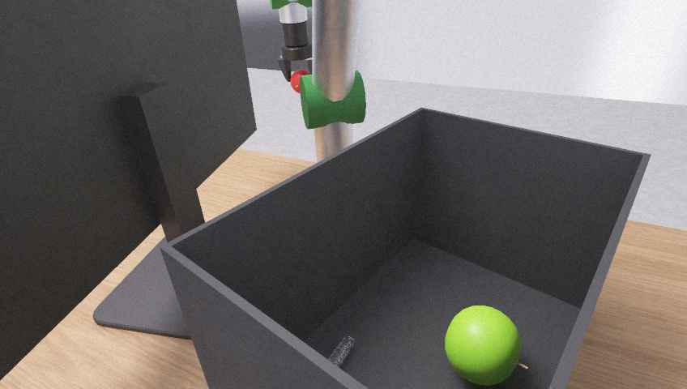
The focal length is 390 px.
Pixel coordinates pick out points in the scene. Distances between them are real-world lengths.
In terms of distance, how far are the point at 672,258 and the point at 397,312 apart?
428 mm

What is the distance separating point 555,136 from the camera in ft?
1.43

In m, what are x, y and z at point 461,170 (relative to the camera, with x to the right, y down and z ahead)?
(0.159, -0.032, 0.531)

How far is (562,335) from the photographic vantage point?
1.537 ft

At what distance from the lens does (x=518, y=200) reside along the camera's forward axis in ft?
1.63

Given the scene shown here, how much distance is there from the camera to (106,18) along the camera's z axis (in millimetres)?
400

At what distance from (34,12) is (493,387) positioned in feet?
1.82

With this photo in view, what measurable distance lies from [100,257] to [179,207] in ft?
0.36

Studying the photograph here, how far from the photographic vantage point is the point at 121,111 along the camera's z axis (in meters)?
0.43

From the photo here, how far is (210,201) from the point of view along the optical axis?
0.77 m

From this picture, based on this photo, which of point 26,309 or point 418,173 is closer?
point 26,309

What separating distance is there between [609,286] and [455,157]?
0.28 metres

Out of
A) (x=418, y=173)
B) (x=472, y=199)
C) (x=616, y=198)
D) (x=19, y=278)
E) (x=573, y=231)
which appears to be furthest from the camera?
(x=418, y=173)

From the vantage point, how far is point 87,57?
1.253 feet

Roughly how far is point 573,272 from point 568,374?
34.6 cm

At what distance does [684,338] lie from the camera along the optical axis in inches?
18.23

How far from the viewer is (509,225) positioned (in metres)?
0.52

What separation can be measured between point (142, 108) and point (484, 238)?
46.2cm

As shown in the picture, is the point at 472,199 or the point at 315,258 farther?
the point at 472,199

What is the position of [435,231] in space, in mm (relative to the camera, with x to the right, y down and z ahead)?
(142, 57, 605)

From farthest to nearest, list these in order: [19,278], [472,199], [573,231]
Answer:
[472,199] > [573,231] > [19,278]

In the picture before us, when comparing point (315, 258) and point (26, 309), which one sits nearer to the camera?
point (26, 309)

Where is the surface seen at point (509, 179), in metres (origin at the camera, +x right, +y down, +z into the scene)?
(0.208, -0.019, 0.492)
